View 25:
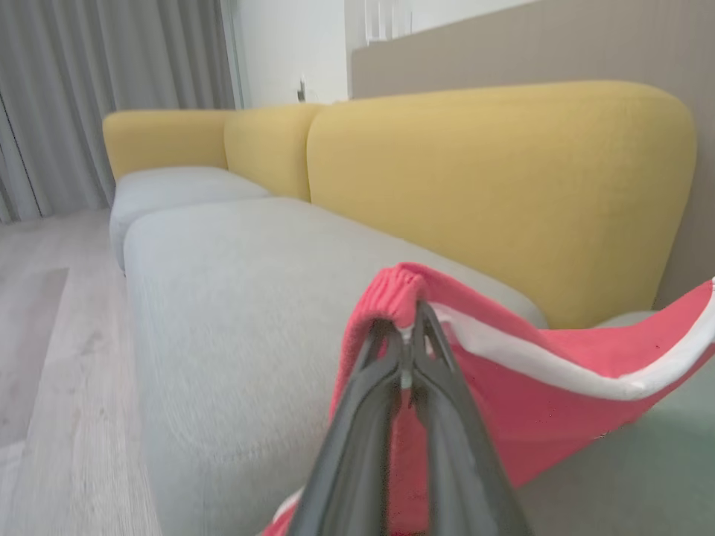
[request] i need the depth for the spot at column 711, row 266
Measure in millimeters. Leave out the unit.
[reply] 616
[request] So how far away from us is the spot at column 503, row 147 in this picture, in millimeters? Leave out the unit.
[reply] 637
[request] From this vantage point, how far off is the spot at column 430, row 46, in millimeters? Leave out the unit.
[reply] 1162
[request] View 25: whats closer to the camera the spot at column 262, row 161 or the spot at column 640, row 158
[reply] spot at column 640, row 158
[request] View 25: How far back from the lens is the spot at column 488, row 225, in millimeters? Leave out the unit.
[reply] 688
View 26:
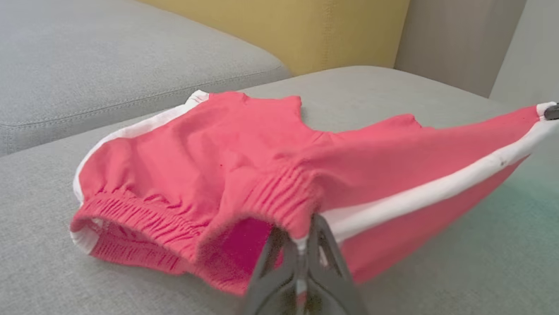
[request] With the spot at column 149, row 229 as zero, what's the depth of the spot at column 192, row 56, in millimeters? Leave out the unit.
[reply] 493
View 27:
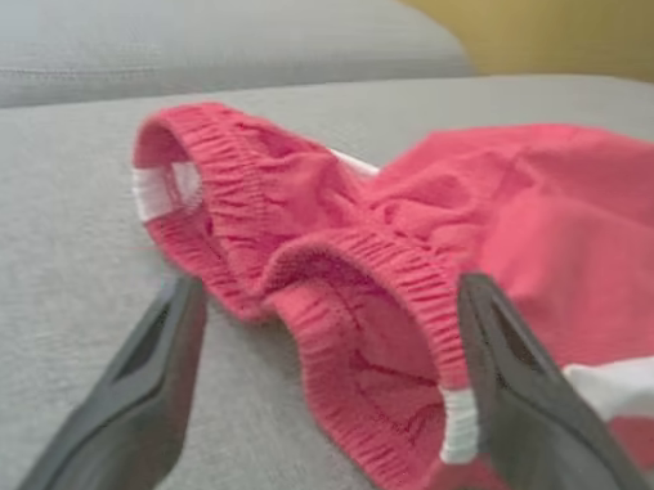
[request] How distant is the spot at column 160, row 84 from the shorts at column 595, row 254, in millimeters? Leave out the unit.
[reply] 428
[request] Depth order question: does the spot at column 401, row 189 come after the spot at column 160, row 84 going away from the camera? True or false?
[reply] False
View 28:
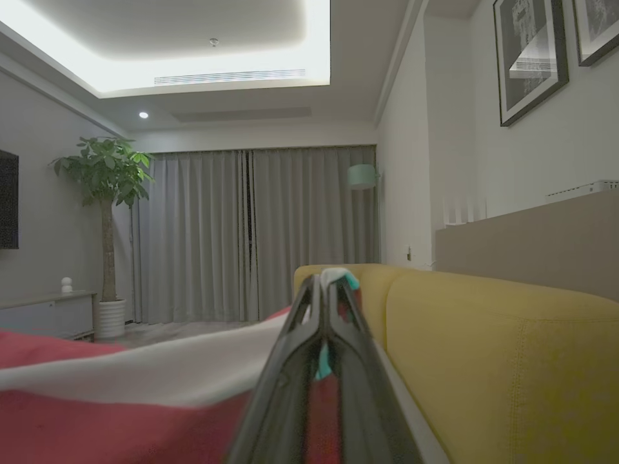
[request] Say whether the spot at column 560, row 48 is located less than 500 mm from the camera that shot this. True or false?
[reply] False
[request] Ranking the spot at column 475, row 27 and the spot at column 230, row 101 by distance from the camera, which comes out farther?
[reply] spot at column 230, row 101
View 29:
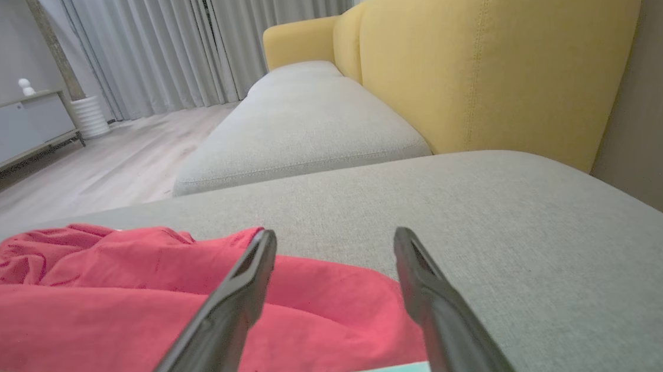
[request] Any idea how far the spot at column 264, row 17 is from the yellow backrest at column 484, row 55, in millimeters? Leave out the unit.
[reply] 3243
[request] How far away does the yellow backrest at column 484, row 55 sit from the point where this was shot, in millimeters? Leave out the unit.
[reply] 493
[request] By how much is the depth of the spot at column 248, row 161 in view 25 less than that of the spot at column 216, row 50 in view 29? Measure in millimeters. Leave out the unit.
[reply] 1342
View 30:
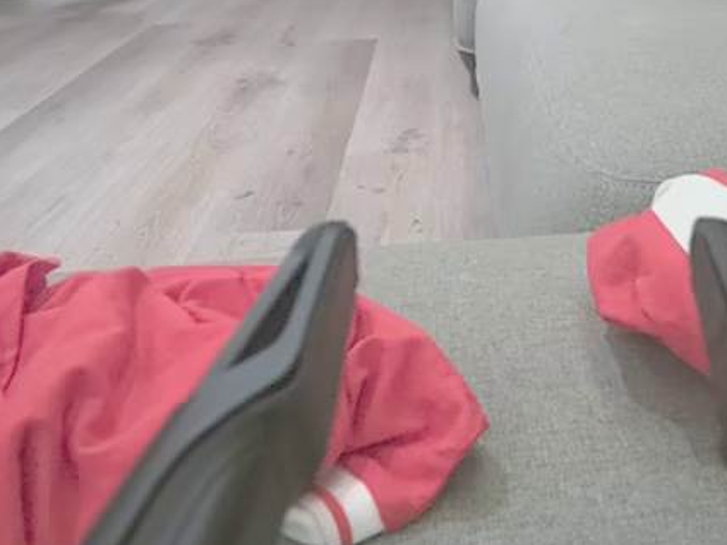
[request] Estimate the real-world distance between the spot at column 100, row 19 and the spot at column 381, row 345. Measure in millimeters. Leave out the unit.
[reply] 2694
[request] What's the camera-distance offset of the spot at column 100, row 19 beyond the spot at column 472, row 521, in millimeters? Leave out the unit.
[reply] 2458
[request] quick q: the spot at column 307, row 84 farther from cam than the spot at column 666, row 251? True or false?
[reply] True
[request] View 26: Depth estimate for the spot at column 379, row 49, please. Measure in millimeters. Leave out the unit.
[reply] 859
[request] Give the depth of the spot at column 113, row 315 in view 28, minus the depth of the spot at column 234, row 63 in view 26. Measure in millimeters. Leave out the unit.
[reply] 2265
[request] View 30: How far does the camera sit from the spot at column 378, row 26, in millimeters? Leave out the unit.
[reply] 2441
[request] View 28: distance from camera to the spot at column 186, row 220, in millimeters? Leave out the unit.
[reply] 3788
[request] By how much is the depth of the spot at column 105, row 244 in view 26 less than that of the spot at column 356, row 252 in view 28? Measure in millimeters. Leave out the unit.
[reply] 3417
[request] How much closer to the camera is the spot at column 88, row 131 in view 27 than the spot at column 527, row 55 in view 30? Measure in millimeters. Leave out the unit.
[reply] 597
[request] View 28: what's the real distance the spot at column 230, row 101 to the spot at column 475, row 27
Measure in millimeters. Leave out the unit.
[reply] 2333
